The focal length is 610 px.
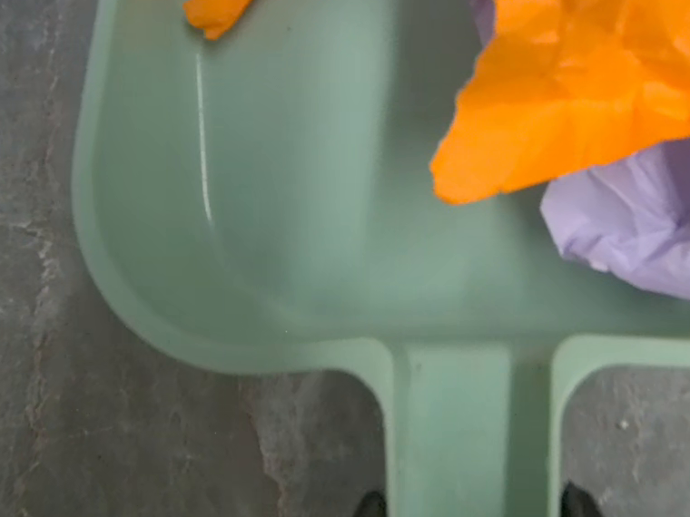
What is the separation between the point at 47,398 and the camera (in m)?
0.168

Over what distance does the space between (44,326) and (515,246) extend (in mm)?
114

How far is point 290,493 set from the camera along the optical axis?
0.491ft

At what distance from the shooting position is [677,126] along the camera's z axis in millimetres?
82

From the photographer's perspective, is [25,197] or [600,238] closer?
[600,238]

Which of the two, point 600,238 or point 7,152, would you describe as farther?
point 7,152

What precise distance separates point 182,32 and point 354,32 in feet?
0.121

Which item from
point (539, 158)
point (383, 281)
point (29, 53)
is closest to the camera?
point (539, 158)

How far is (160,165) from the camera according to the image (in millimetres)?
133

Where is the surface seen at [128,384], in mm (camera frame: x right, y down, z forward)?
(-47, 26, 161)

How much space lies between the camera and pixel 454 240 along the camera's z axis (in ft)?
0.419

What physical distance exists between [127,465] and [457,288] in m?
0.088

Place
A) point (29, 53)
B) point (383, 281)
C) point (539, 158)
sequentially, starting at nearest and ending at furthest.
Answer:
point (539, 158) → point (383, 281) → point (29, 53)

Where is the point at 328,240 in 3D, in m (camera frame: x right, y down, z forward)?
(-0.002, -0.004, 0.136)

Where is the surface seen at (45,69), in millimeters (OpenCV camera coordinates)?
(-70, -44, 163)

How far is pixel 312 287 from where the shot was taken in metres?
0.136

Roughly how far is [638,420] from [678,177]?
5.2 centimetres

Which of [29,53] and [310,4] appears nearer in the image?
[310,4]

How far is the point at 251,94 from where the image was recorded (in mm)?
142

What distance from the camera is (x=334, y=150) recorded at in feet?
0.448

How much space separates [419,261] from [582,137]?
50 mm

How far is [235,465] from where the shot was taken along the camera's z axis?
154mm
